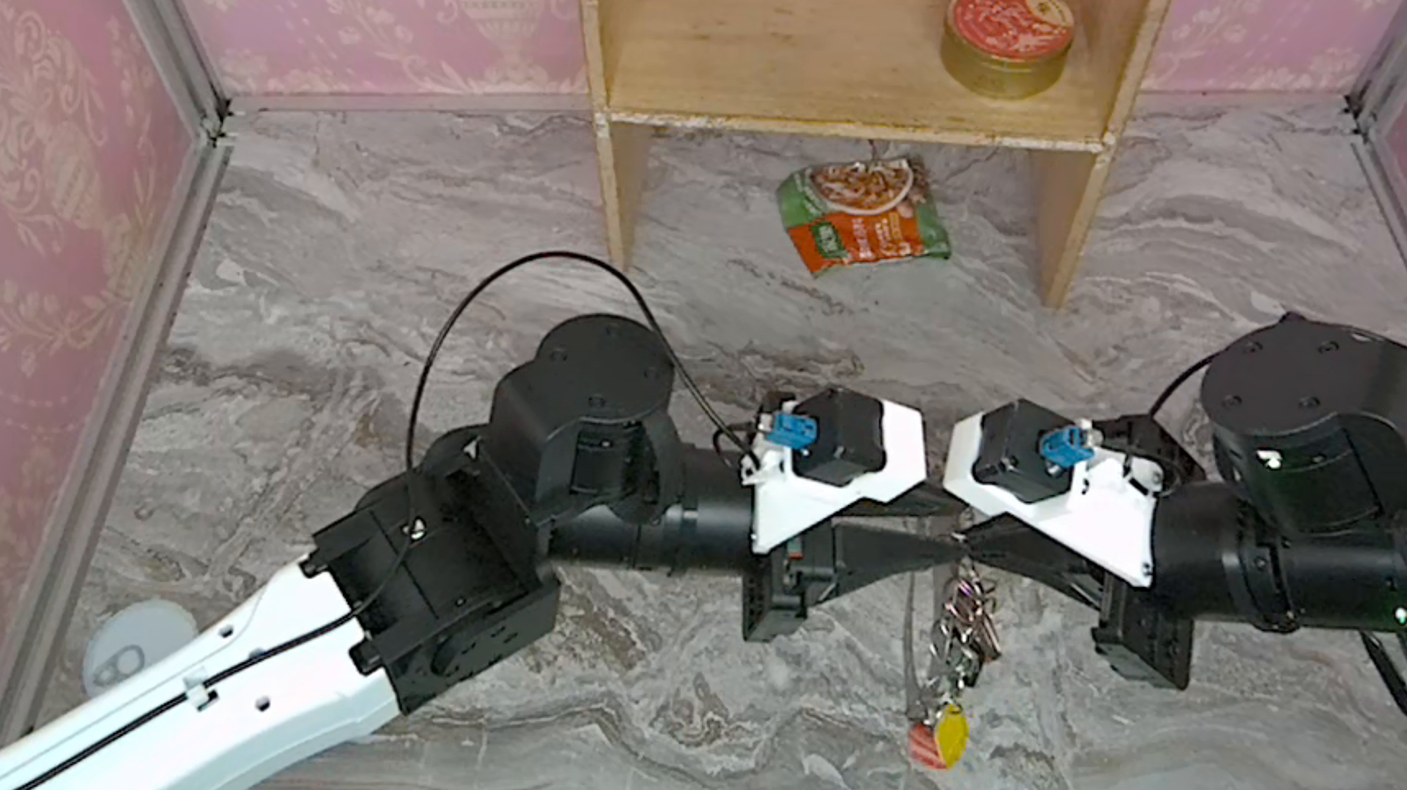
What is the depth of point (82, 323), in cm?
105.6
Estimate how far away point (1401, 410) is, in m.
0.395
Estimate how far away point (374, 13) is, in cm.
120.0
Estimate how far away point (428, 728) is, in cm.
84.6
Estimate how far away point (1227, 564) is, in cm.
47.4
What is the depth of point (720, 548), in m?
0.536
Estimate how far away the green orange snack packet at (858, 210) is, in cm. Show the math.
Opposite edges: (783, 218), (932, 203)
Actual size ≈ 13.7 cm
Size in the image = √((932 − 783)² + (218 − 203)²) = 150 px
Focal length ≈ 1220 px
Depth = focal length × actual size ÷ size in the image = 1220 × 13.7 ÷ 150 = 111.4 cm
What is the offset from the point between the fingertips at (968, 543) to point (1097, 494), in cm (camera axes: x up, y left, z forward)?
5.0, -2.8, -11.4
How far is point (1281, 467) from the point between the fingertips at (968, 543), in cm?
19.9
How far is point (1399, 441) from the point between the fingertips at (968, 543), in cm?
23.4
